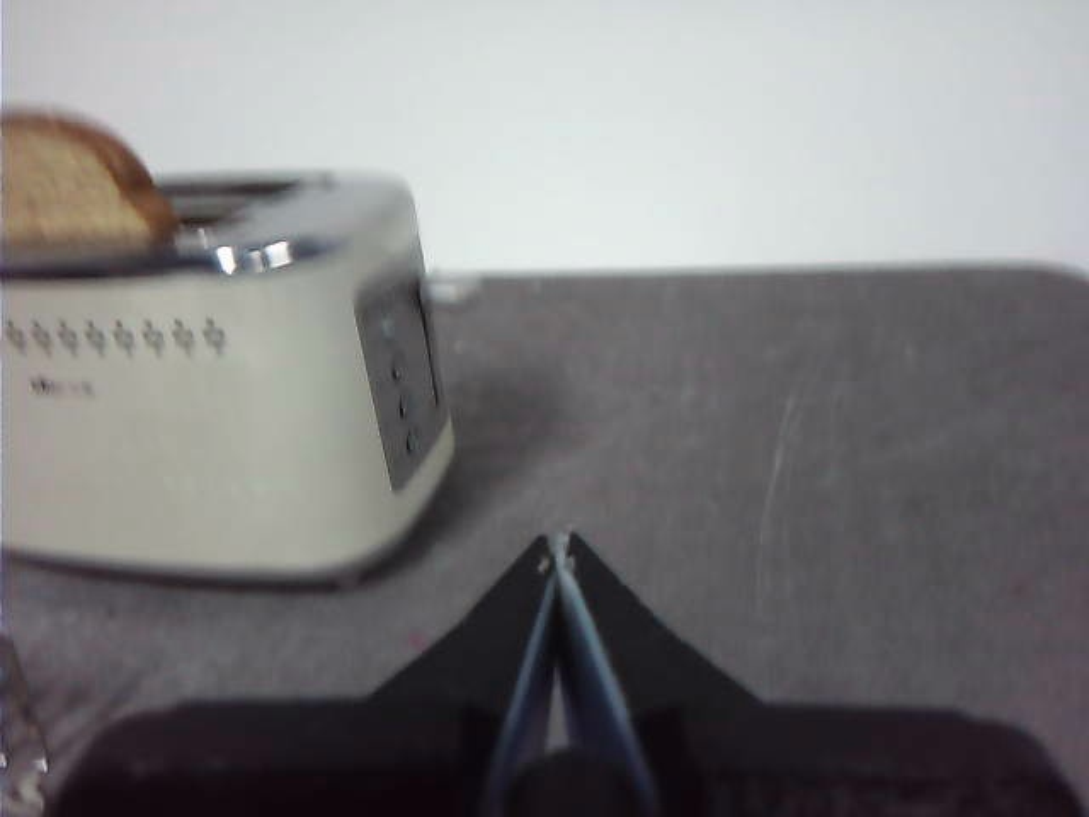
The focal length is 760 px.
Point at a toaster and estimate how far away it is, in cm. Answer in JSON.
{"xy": [225, 400], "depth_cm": 32.5}
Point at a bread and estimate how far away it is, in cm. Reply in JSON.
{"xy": [77, 188], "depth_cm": 32.6}
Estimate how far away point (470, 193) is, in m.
0.79
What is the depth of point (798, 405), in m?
0.52
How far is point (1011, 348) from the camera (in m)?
0.57
